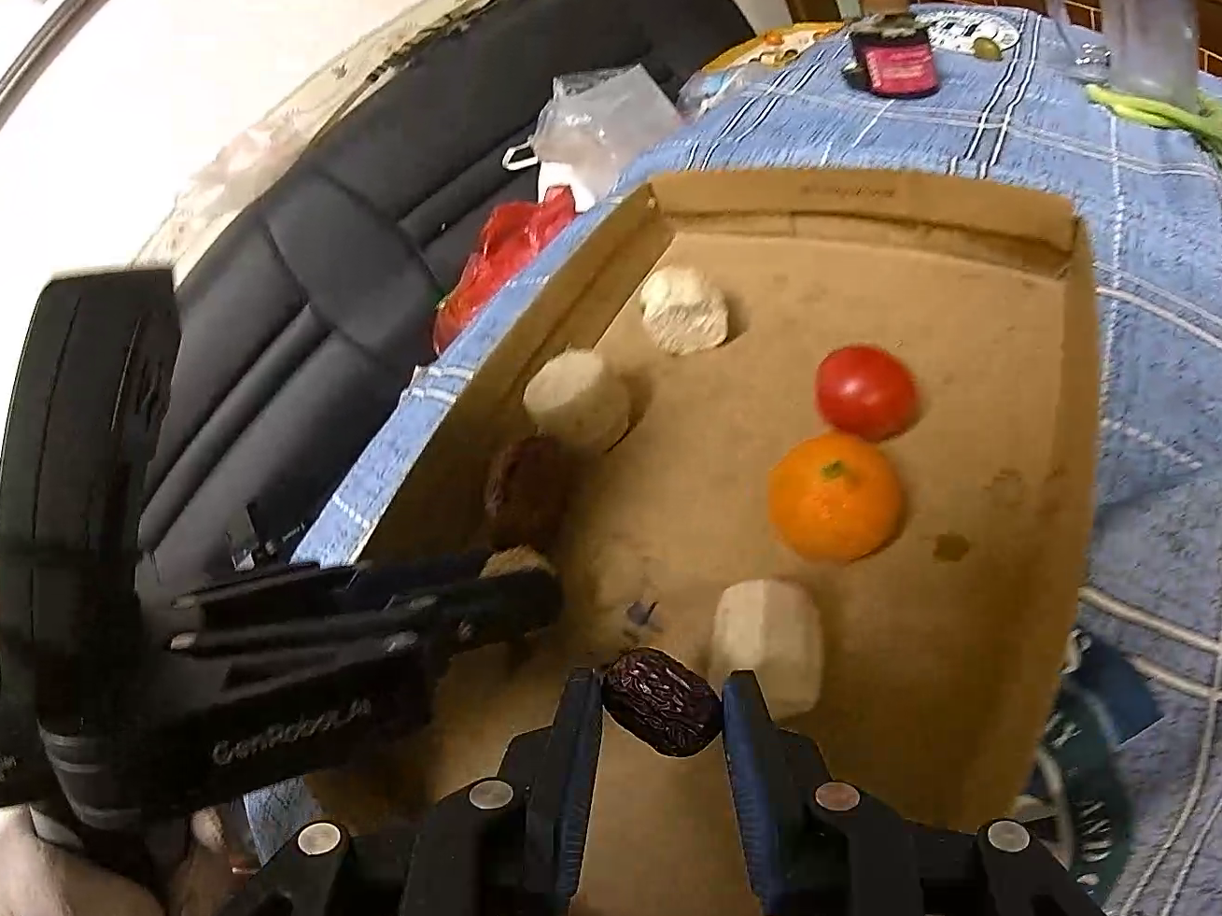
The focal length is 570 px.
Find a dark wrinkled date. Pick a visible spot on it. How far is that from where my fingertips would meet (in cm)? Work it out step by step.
Where the fingertips would meet: pixel (659, 693), depth ≈ 12.9 cm
Dark wrinkled date: pixel (665, 711), depth ≈ 11.6 cm
Forward = object depth − fingertip depth = 11.6 − 12.9 = -1.3 cm
Right of the fingertips ≈ 0.1 cm
Down from the fingertips ≈ 0.0 cm
Distance = √(forward² + right² + down²) = √((-1.3)² + 0.1² + 0.0²) = 1.3 cm
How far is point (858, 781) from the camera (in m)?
0.13
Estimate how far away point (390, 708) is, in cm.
9.3
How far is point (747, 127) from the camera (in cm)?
30.0
